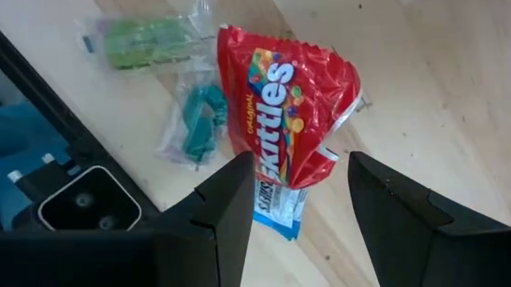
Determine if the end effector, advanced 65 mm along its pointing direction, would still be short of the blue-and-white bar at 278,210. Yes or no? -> no
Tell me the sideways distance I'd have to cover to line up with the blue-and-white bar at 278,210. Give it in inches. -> Close to 0.5 in to the left.
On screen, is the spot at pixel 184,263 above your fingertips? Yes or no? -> No.
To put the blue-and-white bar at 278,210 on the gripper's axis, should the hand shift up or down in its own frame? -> Go down.
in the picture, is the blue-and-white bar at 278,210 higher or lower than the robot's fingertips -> The blue-and-white bar at 278,210 is lower in the picture.
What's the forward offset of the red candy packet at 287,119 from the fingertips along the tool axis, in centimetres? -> Around 1.9 cm forward.
